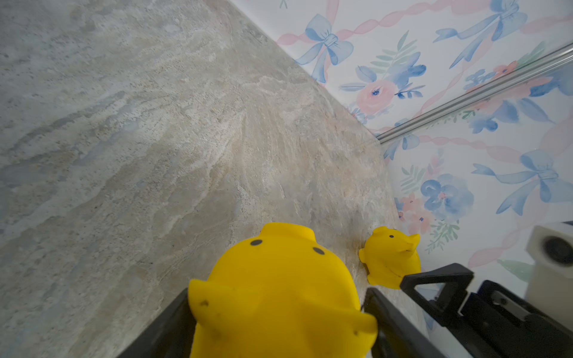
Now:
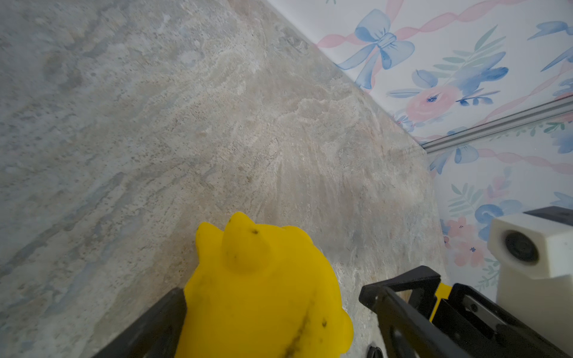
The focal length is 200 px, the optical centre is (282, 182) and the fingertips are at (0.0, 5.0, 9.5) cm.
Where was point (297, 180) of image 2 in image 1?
[259, 132]
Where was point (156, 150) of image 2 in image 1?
[148, 83]
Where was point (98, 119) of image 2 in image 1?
[106, 54]
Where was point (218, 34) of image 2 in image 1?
[193, 17]
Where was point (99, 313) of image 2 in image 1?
[109, 174]
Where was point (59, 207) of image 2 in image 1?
[81, 101]
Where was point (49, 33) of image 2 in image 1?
out of view
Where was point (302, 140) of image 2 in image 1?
[263, 105]
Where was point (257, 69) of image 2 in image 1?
[225, 47]
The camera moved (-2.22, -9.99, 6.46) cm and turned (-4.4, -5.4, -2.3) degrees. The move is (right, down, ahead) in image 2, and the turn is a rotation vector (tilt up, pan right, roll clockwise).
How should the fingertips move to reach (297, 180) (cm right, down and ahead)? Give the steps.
Same point in image 1: (259, 132)
Lens distortion: small
With the camera's turn undone = (259, 132) rotated by (4.4, 5.4, 2.3) degrees = (280, 115)
Disparity in y = 115 − 180 = -65 px
Pixels from centre = 115 − 182 = -67 px
Depth = (focal length × move down − pixels from centre × move ahead) / disparity = (200 × (-9.99) − (-67) × 6.46) / (-65) = (-1998 − (-432.82)) / (-65) = -1565.18 / (-65) = 24.1 cm
Right of the camera = (x − centre x) × depth / focal length = (297 − 282) × 24.1 / 200 = 1.8 cm
Down from the camera = (y − centre y) × depth / focal length = (180 − 182) × 24.1 / 200 = -0.2 cm
From the fingertips = (right, down, depth) − fingertips = (1.8, -0.2, 24.1) − (0.0, 5.0, 9.5) = (1.8, -5.2, 14.6) cm
Between the fingers? no
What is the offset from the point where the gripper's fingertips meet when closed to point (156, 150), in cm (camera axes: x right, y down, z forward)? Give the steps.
Same point in image 1: (148, 83)
Lens distortion: small, but non-square pixels can throw off triangulation
Estimated depth ≈ 15.7 cm
Right of the camera = (x − centre x) × depth / focal length = (156 − 282) × 15.7 / 200 = -9.9 cm
Down from the camera = (y − centre y) × depth / focal length = (150 − 182) × 15.7 / 200 = -2.5 cm
From the fingertips = (right, down, depth) − fingertips = (-9.9, -2.5, 15.7) − (0.0, 5.0, 9.5) = (-9.9, -7.5, 6.2) cm
Between the fingers? no
